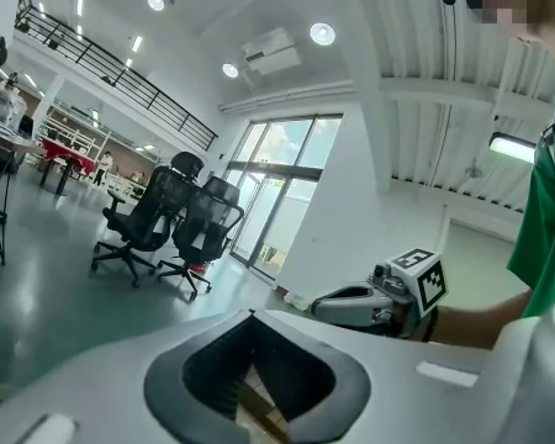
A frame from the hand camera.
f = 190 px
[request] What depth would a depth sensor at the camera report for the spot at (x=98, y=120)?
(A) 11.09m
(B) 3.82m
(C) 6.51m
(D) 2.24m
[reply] B
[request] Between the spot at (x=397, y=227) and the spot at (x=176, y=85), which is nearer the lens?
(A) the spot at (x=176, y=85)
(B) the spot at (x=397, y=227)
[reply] B
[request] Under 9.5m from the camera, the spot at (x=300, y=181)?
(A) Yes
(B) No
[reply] A
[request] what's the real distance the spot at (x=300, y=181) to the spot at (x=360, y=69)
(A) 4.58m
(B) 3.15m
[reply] B
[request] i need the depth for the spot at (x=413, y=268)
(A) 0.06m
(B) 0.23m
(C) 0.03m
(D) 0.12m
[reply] B
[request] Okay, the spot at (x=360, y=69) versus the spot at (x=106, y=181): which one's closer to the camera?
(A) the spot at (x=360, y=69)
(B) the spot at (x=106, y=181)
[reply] A
